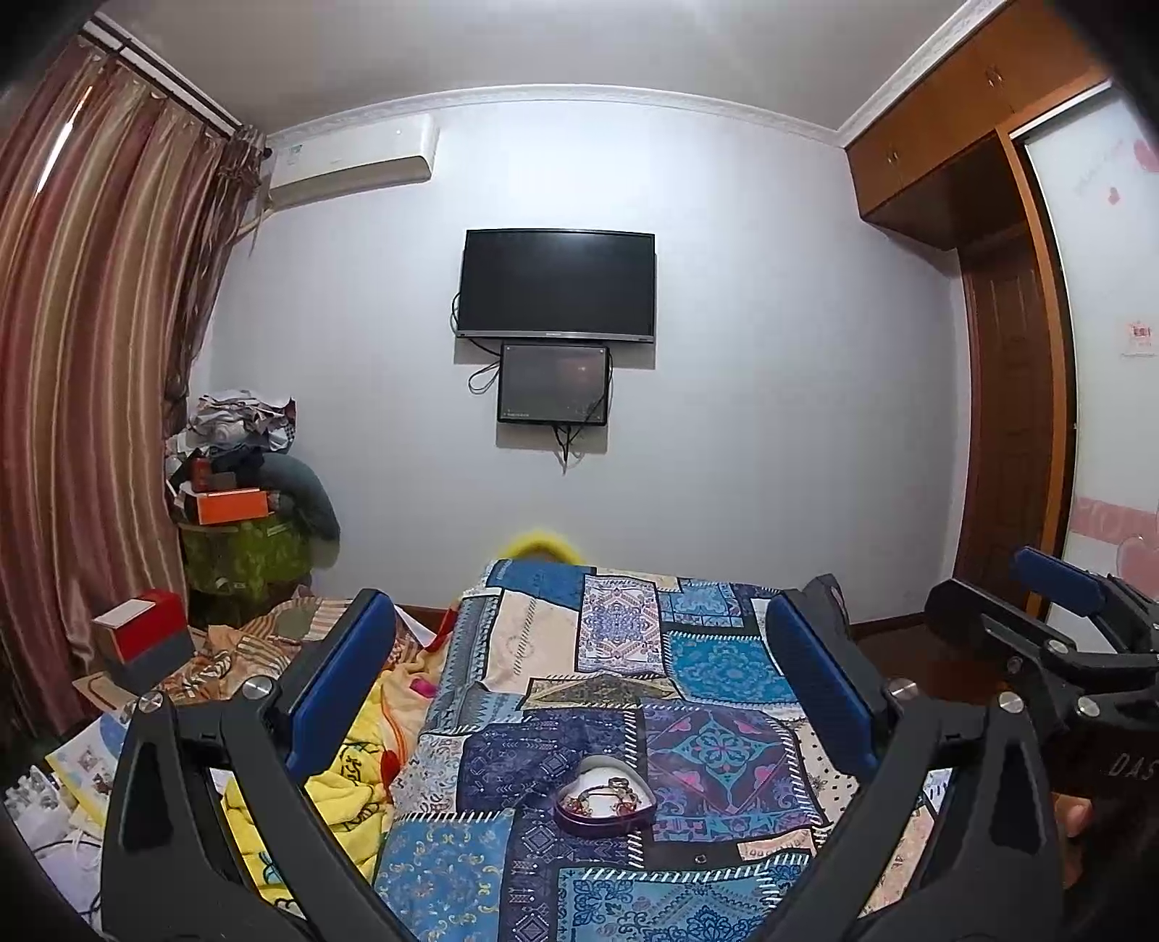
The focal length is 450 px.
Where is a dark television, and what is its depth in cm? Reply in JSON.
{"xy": [558, 287], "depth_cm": 154.4}
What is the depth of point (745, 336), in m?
1.640
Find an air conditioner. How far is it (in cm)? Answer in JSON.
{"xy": [356, 161], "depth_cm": 139.8}
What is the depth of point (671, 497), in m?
1.694
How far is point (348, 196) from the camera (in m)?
1.548
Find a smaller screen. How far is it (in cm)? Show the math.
Position in the image: (553, 383)
Opposite edges: (499, 382), (607, 385)
Size in the image = √((607 - 499)² + (385 - 382)²) = 108 px
Real size ≈ 39.1 cm
Distance from the camera = focal length × real size / size in the image = 450 × 39.1 / 108 = 162.9 cm
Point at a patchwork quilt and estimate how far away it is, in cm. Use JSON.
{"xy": [622, 652], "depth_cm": 80.6}
